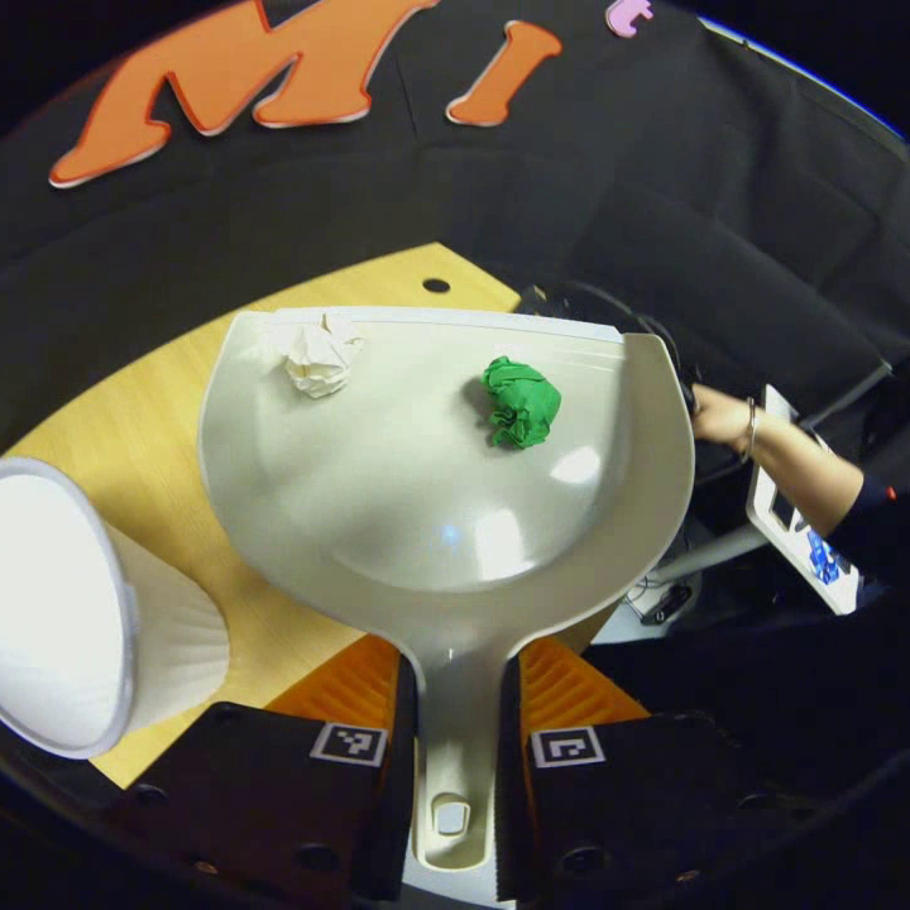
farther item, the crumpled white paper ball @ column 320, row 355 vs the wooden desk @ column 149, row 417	wooden desk
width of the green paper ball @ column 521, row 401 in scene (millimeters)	32
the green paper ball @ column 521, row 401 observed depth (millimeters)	164
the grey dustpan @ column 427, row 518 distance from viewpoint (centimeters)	17
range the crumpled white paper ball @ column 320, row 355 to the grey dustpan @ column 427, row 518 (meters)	0.09
